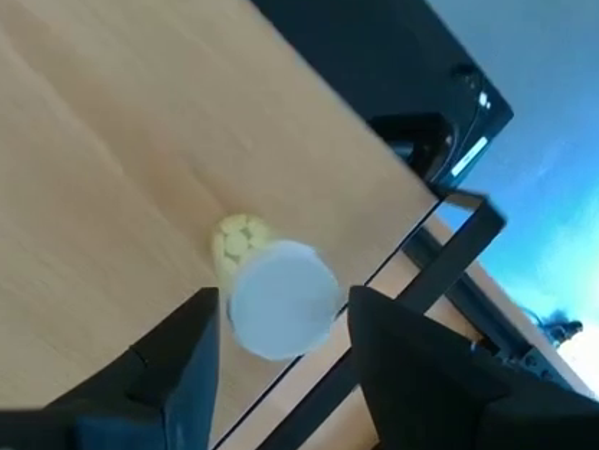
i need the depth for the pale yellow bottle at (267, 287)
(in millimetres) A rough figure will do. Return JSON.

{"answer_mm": 100}

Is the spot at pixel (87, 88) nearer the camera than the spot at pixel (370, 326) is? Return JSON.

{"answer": false}

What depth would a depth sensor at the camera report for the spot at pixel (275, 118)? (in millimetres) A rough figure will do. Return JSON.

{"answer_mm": 153}

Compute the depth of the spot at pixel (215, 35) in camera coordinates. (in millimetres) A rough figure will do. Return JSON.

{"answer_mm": 143}

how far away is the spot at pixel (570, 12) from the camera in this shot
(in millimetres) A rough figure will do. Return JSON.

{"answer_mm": 1252}

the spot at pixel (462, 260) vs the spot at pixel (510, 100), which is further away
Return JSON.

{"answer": "spot at pixel (510, 100)"}

